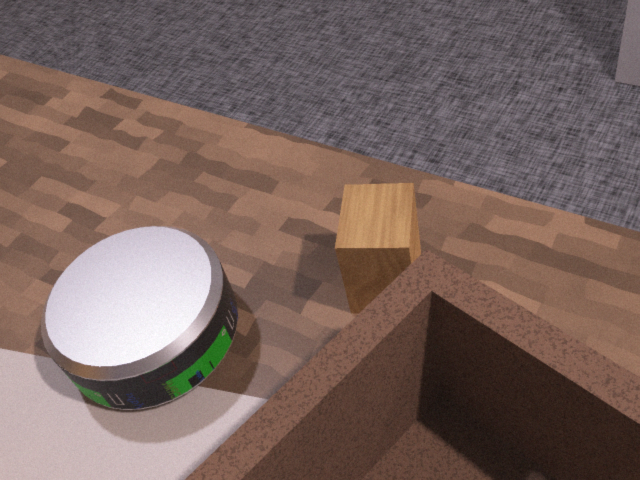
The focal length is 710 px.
[request] What's the distance from my viewpoint to the block at pixel <375, 238> (cm)? Digits only.
[reply] 29.4
[request] When you look at this photo, can you tell me which of the two, pixel <521, 361> or the can at pixel <141, 317>, is positioned farther away from the camera that took it?
[reply] can at pixel <141, 317>
[request] Could you estimate how far pixel <391, 427> is from the camera (cm)? Digits only.
[reply] 27.1
[request] What is the depth value of pixel <505, 113> (cm)? Digits only.
[reply] 146.0
[request] If I drew a straight line from the block at pixel <375, 238> to the can at pixel <141, 317>, how long would it be (cm)? Digits only.
[reply] 10.7
